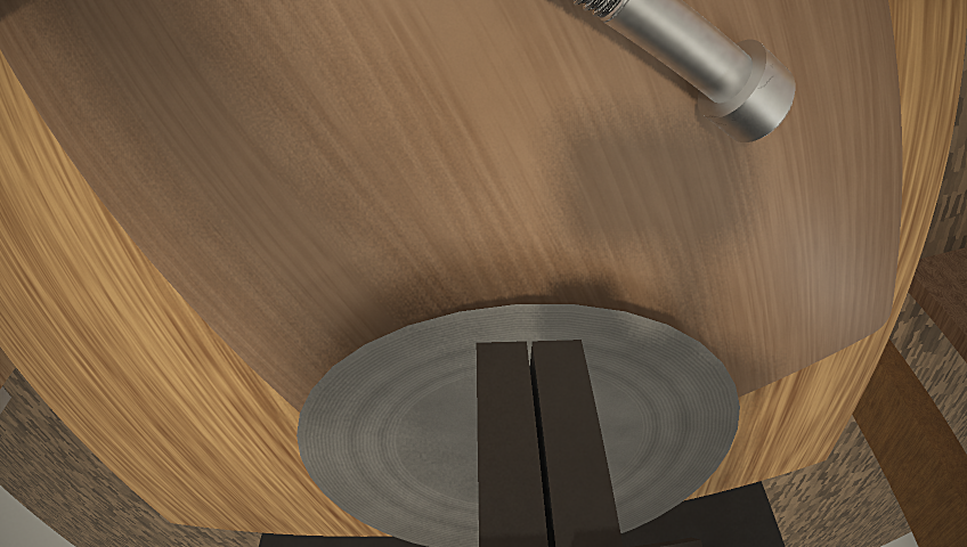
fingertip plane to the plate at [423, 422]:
3 inches.
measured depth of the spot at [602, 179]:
7 inches.
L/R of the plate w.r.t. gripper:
Left.
